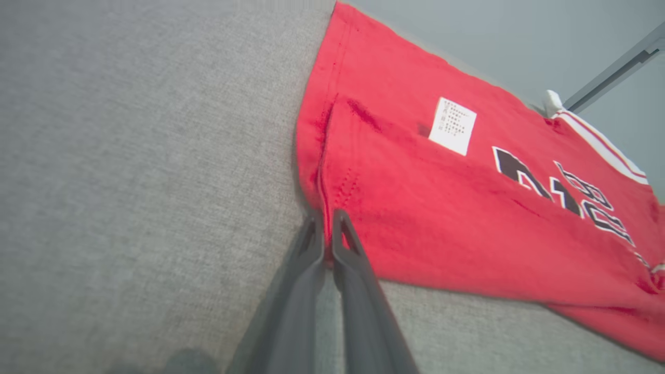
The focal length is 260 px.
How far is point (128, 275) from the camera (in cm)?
8.2
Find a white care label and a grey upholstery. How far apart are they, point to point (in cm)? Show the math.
White care label: pixel (453, 117), depth ≈ 15.5 cm
Grey upholstery: pixel (153, 86), depth ≈ 12.1 cm
Offset across the image ≈ 16.1 cm
Depth offset = 15.5 - 12.1 = 3.4 cm
Total distance = √(offset across the image² + depth offset²) = √(16.1² + 3.4²) = 16.5 cm
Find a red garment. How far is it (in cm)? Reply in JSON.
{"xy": [463, 231], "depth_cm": 12.3}
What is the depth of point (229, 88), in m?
0.137
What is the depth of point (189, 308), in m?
0.084
